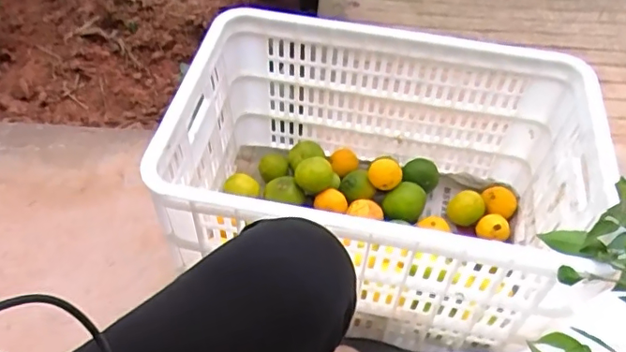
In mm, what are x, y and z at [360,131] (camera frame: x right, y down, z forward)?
(82, -78, 936)

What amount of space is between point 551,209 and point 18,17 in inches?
54.30

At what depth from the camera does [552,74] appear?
778 millimetres

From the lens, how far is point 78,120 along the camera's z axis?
1235 mm

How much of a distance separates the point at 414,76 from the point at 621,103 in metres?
0.624

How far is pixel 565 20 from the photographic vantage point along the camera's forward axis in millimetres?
1421

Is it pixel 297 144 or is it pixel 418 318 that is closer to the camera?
pixel 418 318

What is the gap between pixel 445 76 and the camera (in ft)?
2.648

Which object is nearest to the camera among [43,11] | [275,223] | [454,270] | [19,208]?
[275,223]

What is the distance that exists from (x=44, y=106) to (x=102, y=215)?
0.335 metres

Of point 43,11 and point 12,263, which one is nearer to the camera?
point 12,263

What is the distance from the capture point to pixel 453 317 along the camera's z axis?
71.4cm

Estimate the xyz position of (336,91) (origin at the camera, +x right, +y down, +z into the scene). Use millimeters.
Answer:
(39, -139, 879)

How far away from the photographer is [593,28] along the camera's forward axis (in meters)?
1.379

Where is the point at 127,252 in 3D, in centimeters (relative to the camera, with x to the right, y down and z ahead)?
(-36.5, 15.1, 105.8)

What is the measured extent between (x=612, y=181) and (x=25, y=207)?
1.014 meters

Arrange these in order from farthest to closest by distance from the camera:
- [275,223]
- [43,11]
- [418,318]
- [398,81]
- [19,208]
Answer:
[43,11], [19,208], [398,81], [418,318], [275,223]

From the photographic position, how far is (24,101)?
3.983 feet

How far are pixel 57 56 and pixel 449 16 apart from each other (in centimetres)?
99.9

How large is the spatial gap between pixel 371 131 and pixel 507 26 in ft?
2.312

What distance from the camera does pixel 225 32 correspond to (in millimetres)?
783

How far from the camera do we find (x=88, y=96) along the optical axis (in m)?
1.248
